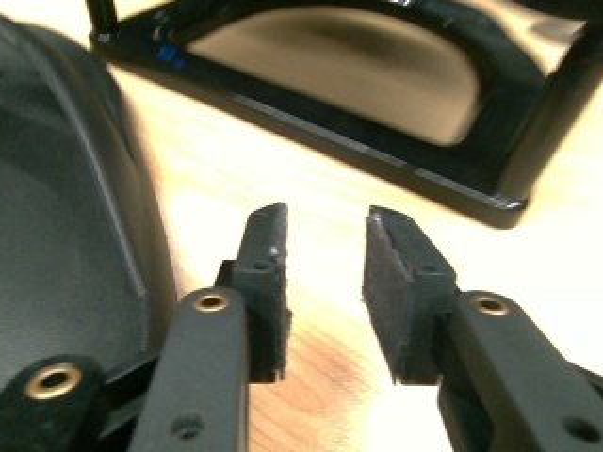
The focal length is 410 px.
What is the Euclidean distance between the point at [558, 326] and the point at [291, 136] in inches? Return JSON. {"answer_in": 5.7}
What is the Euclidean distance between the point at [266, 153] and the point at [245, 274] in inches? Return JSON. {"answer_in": 5.5}
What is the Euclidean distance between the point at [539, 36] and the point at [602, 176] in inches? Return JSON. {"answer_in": 7.4}
